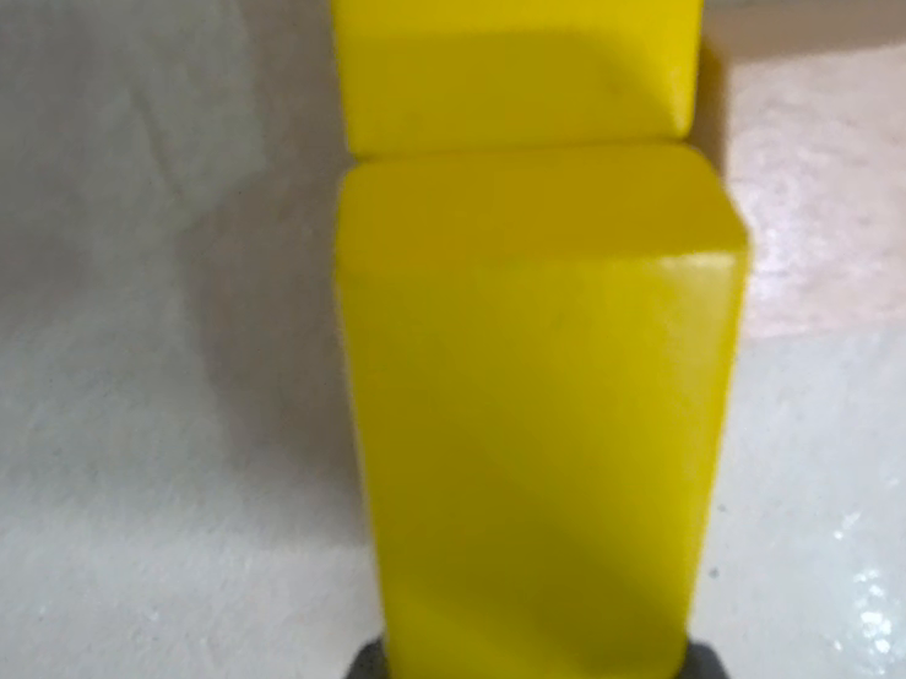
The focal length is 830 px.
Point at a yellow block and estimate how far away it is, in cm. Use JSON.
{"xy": [547, 273], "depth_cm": 6.6}
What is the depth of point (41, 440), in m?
0.094
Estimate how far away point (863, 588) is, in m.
0.130
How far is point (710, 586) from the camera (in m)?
0.124
